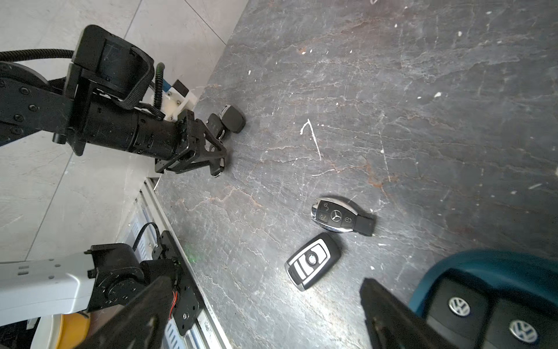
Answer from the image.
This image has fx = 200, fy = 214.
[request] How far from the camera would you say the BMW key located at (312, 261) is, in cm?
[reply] 24
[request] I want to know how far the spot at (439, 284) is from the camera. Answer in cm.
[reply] 17
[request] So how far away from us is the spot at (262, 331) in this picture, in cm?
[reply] 27
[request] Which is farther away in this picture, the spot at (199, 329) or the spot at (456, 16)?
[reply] spot at (199, 329)
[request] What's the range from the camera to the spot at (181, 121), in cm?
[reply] 30
